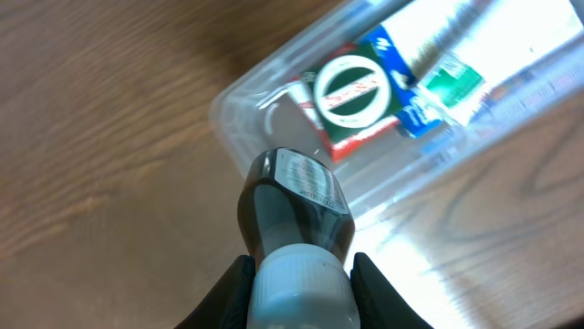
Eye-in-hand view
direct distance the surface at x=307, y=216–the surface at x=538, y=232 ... 32.9cm
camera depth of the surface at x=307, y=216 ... 10.4cm
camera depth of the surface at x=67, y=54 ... 30.1cm
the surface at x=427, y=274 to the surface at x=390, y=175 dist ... 11.7cm
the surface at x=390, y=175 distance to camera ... 30.6cm
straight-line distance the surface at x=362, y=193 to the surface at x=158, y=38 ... 26.1cm
